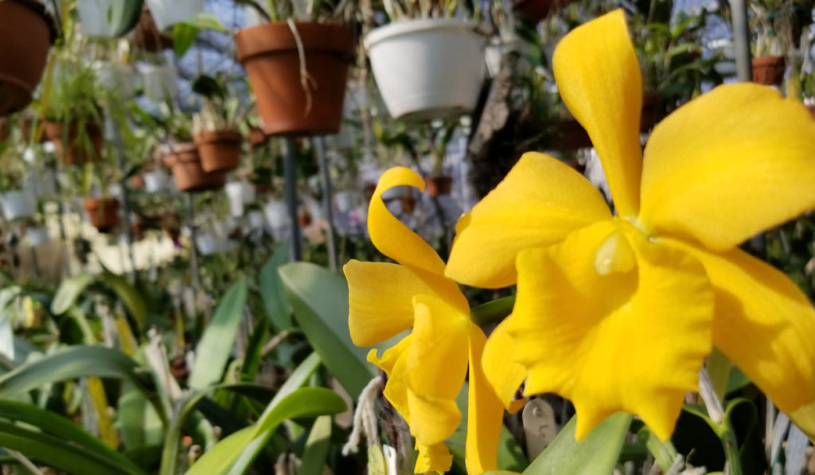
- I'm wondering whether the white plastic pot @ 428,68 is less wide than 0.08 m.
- nope
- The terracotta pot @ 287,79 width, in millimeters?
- 155 mm
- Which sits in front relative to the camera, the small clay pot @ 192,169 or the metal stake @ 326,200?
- the metal stake
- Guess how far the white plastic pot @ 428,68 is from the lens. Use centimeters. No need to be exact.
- 109 cm
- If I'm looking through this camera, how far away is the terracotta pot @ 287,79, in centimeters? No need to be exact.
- 112 cm
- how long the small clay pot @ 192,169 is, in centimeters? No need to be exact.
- 12 cm
